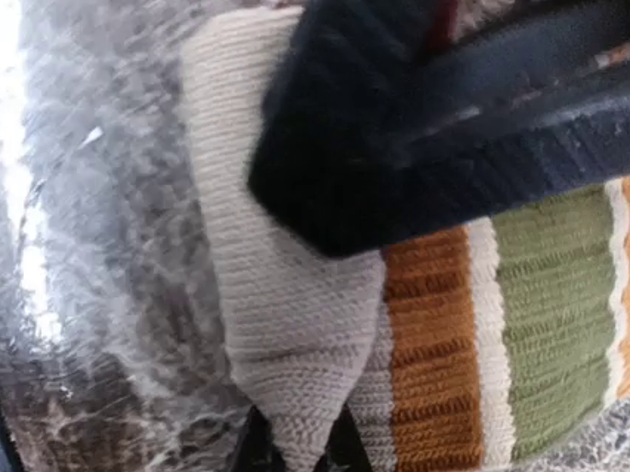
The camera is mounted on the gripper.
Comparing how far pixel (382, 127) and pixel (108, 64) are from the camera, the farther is pixel (108, 64).
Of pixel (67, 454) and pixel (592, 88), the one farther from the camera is pixel (67, 454).
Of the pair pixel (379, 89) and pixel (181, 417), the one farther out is pixel (181, 417).
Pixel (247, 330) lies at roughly 3.1 inches from the camera.
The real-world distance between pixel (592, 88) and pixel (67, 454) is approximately 4.0 inches.
